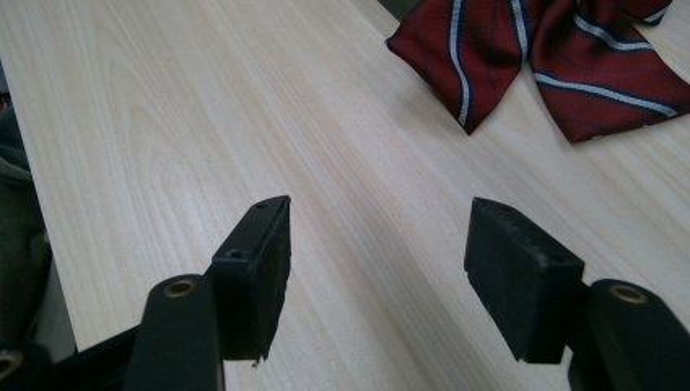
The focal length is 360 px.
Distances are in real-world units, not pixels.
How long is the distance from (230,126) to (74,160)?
0.10 meters

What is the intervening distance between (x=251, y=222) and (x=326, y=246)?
0.278 ft

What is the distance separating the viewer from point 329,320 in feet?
0.51

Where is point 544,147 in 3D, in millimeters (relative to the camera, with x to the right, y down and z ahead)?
(96, -23, 169)

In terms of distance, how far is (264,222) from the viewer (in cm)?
8.6

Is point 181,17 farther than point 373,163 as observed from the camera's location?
Yes

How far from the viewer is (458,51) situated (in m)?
0.17

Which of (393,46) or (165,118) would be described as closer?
(393,46)

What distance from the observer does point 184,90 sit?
0.693 feet

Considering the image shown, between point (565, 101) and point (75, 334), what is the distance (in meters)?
0.26

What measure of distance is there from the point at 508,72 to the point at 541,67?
1.6cm

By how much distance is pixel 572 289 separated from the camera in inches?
2.63

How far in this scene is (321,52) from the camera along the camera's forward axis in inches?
8.14

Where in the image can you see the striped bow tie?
[537, 49]

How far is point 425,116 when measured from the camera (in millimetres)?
184

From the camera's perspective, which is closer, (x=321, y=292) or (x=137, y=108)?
(x=321, y=292)

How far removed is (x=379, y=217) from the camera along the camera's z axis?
0.555 feet

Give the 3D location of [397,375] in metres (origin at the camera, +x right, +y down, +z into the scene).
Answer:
(0.022, 0.074, 0.145)
